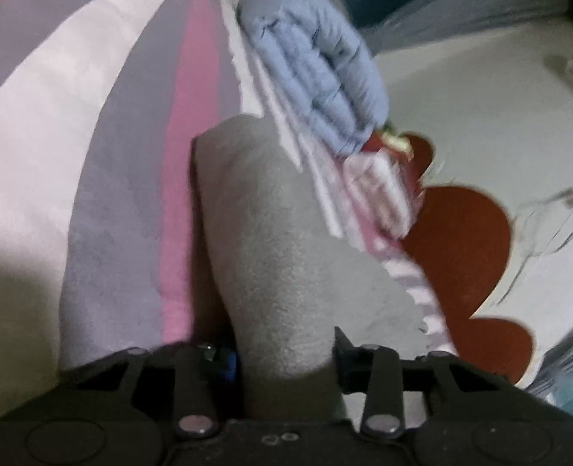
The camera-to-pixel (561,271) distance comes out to 103.8 centimeters.
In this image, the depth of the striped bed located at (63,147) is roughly 8.9 centimeters.
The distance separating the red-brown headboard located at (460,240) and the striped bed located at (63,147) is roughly 147.7 centimeters.
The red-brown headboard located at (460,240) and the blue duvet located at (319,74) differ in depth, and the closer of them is the blue duvet.
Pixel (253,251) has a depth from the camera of 12.4 centimeters.
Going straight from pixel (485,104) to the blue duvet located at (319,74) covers 135.5 centimeters.
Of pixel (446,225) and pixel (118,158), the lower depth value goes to pixel (118,158).
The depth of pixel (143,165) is 13.2 centimeters.
